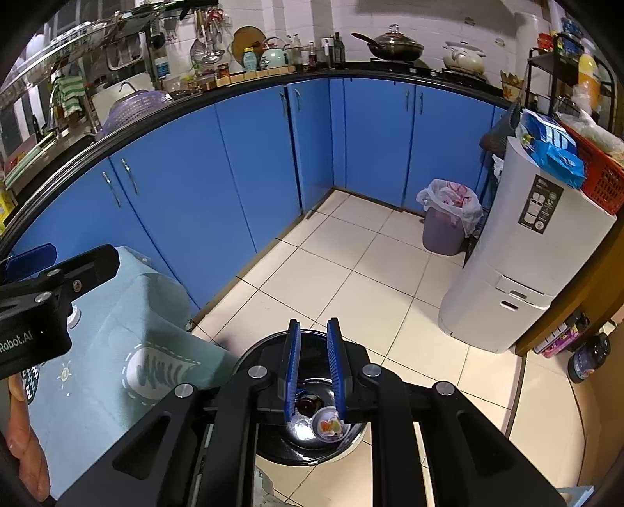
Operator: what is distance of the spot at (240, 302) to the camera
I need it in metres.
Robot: 0.988 meters
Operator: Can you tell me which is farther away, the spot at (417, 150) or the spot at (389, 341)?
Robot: the spot at (417, 150)
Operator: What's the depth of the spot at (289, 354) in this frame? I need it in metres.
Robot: 0.088 meters
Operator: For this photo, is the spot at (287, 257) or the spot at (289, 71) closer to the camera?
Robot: the spot at (289, 71)
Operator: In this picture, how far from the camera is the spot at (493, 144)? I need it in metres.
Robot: 0.670 meters
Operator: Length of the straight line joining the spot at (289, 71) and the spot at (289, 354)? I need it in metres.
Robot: 1.113 meters
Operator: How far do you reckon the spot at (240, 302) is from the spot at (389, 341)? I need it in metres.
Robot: 0.626 meters
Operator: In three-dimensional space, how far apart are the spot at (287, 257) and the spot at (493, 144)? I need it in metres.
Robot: 1.078 meters
